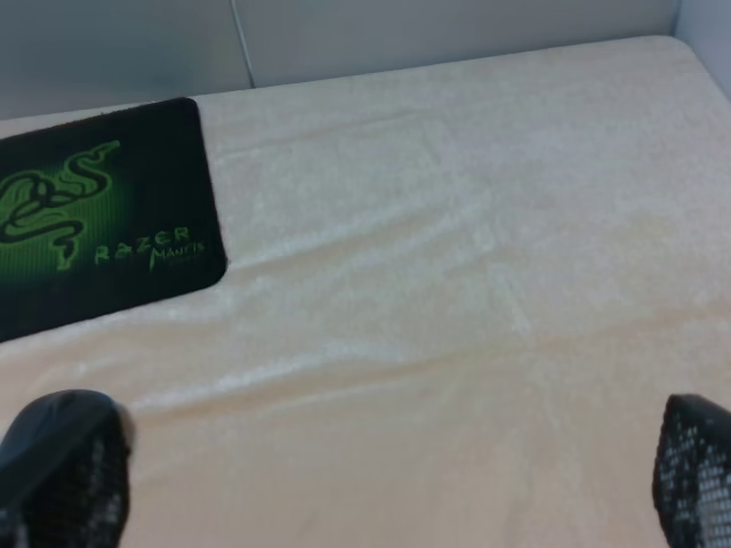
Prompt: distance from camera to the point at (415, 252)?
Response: The camera is 50.2 centimetres from the point at (415, 252).

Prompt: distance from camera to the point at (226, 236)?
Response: The camera is 53.1 centimetres from the point at (226, 236).

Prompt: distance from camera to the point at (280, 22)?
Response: The camera is 61.9 centimetres from the point at (280, 22).

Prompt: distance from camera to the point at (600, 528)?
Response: The camera is 36.0 centimetres from the point at (600, 528).

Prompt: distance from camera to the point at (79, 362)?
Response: The camera is 46.5 centimetres from the point at (79, 362).

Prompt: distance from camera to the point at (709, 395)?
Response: The camera is 40.4 centimetres from the point at (709, 395).

